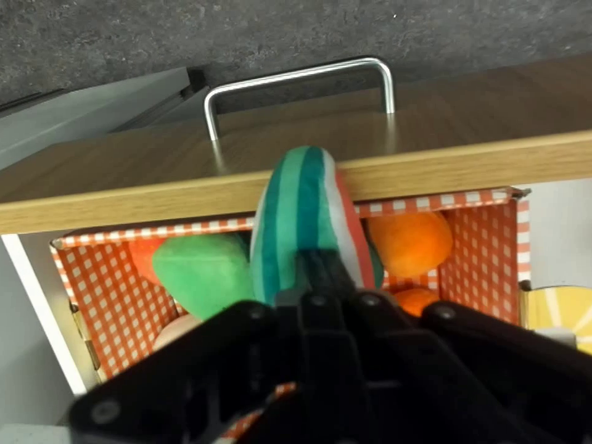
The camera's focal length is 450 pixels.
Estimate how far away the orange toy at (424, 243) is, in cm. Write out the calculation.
Physical size ~ 4.7 cm
Opposite edges: (376, 249), (452, 241)
Size in the image = sqrt((452 - 376)**2 + (249 - 241)**2) = 76 px
Depth = focal length * physical size / size in the image = 450 * 4.7 / 76 = 27.8 cm
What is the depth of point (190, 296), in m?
0.28
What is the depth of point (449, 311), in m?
0.12
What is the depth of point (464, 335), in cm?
11.2
